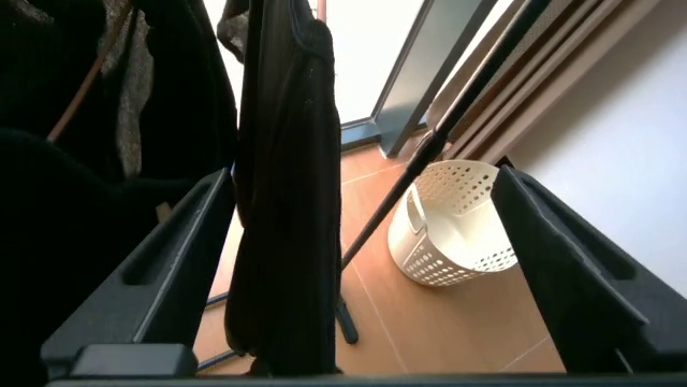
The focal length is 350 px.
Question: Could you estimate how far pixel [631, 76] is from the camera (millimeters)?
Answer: It's about 1054 millimeters away.

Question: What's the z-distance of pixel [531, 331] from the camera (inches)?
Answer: About 50.3 inches from the camera.

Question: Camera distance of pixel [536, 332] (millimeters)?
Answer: Looks like 1281 millimeters.

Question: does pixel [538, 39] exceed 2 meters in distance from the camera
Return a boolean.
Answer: false

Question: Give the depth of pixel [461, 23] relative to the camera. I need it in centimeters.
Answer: Around 97.3 centimeters.

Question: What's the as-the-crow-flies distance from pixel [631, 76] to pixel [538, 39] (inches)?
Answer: roughly 12.8 inches

